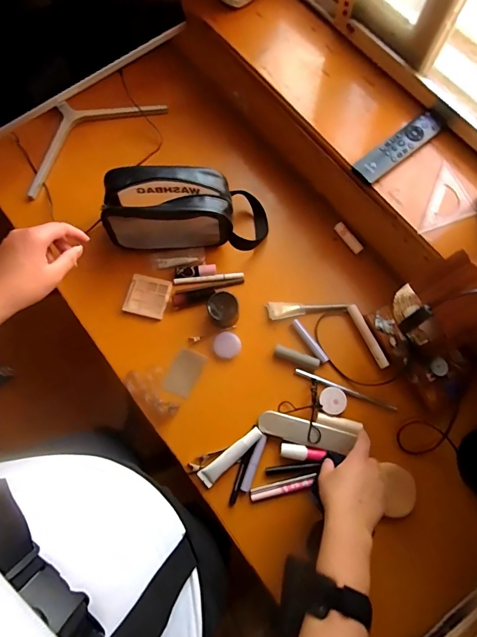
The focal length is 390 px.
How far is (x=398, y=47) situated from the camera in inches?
24.99

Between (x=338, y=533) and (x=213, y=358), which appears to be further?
(x=213, y=358)

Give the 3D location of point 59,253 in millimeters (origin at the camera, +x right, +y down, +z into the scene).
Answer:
(-214, -77, 471)

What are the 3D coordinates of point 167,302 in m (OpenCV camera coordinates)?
(-0.124, -0.028, 0.689)

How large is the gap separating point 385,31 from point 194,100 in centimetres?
35.7

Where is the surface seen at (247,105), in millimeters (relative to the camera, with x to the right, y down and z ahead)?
(18, -416, 768)

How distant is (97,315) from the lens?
0.69 m

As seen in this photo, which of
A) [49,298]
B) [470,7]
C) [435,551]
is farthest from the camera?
[49,298]

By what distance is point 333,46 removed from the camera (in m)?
0.70

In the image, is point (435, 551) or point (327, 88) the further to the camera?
point (327, 88)

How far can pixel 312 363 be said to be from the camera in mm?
652

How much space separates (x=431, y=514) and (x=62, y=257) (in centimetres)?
65.4

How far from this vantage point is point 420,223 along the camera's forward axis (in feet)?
1.94

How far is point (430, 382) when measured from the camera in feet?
2.04

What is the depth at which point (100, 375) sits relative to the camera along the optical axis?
1065mm

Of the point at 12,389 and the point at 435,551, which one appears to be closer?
the point at 435,551

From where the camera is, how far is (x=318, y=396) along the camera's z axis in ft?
2.09

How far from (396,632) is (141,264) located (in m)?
0.68

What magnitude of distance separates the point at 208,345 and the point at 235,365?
57mm

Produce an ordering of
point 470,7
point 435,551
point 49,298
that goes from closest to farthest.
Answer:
point 435,551
point 470,7
point 49,298

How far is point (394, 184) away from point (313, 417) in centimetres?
38.8

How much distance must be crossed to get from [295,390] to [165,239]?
33.9 centimetres

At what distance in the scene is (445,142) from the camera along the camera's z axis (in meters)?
0.65
